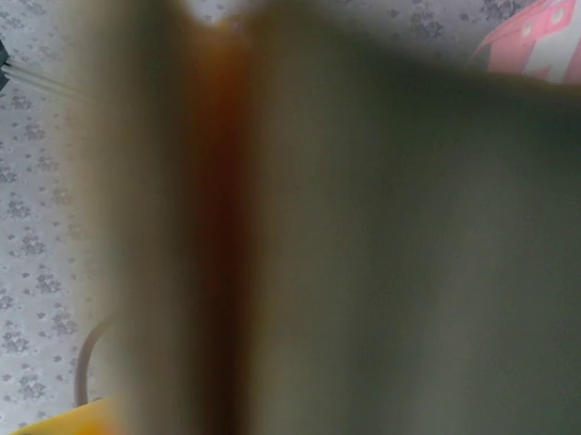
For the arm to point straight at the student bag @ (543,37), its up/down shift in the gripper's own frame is 7.1 centimeters up.
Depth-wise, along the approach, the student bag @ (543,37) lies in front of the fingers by 32.5 centimeters.
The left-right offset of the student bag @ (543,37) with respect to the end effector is 25.1 centimeters right.
